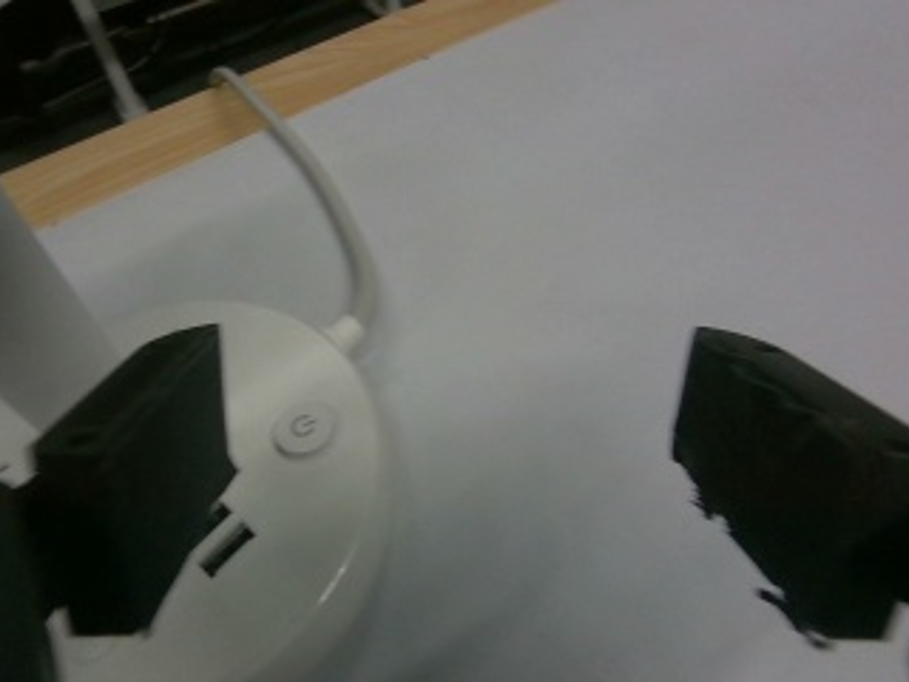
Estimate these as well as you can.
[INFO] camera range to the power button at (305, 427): 0.16 m
